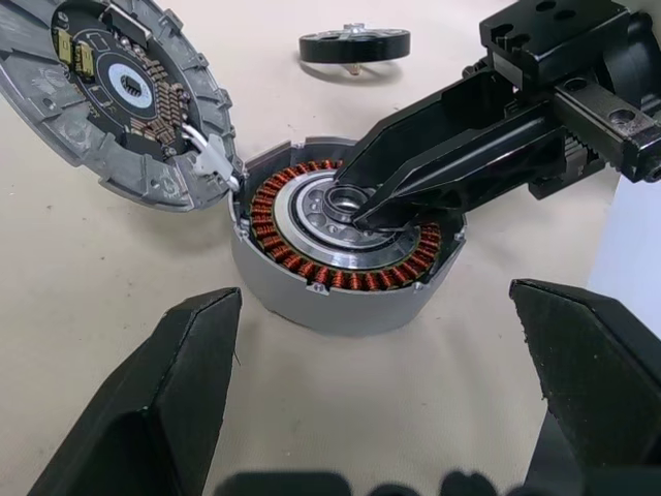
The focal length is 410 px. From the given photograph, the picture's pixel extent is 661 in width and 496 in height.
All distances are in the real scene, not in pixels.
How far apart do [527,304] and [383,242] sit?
0.050 metres

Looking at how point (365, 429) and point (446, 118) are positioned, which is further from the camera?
point (446, 118)

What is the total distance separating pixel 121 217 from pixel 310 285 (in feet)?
0.259

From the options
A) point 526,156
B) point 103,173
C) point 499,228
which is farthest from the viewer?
point 499,228

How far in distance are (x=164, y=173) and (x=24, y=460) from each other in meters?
0.075

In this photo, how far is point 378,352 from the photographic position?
13.1cm

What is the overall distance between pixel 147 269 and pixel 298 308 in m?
0.053

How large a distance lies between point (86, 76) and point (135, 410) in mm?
84

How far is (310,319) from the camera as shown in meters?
0.126

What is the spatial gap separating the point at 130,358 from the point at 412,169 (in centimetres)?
9.5

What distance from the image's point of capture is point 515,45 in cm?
12.2

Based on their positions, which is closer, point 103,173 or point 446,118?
point 103,173

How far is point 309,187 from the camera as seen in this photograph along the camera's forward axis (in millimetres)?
143

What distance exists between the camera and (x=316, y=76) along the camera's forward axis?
258 millimetres

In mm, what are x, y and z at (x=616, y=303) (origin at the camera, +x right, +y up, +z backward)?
(55, -10, -77)

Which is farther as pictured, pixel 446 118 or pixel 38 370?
pixel 446 118

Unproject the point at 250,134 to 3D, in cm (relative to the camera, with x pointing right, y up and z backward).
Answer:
(-3.8, 5.6, -19.7)

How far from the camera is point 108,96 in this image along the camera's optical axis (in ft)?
0.341

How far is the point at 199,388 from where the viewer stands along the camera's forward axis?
7.4cm

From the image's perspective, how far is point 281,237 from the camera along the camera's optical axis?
0.127 meters

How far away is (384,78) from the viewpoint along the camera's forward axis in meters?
0.275

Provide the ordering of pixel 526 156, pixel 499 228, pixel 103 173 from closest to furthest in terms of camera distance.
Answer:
1. pixel 103 173
2. pixel 526 156
3. pixel 499 228

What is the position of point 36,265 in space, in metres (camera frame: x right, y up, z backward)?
(-0.092, -0.005, -0.126)
